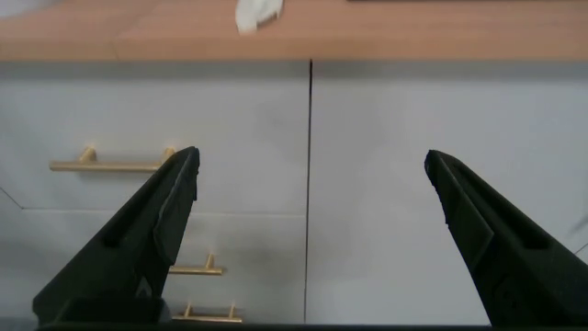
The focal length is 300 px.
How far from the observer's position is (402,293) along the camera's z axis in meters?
0.65

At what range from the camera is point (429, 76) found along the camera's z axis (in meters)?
0.27

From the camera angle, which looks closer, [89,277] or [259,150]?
[89,277]

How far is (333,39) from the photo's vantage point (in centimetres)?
22.9

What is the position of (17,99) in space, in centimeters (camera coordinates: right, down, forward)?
(-26.6, -6.3, 29.1)

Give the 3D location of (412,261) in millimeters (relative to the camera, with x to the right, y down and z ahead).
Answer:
(215, 173, 533)

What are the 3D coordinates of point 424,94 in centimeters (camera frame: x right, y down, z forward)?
(12.6, -6.6, 28.1)

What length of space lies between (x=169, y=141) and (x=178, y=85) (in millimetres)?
76

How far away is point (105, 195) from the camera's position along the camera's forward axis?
40.2cm

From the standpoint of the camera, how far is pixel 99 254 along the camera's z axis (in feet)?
0.24

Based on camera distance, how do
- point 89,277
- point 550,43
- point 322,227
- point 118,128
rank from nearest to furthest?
point 89,277 < point 550,43 < point 118,128 < point 322,227

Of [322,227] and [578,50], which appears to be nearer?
[578,50]

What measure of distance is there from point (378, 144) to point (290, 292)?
0.44 m

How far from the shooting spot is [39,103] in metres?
0.29

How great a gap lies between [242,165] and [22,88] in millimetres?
220

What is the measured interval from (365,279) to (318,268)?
10.8 cm

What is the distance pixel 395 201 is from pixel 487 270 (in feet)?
1.08

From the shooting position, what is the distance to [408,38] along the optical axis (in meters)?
0.23

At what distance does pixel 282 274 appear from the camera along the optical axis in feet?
1.88

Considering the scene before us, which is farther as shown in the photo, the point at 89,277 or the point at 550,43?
the point at 550,43

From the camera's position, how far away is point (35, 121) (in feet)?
1.02

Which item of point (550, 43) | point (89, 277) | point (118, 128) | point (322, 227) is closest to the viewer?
point (89, 277)

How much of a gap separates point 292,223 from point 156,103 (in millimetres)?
251
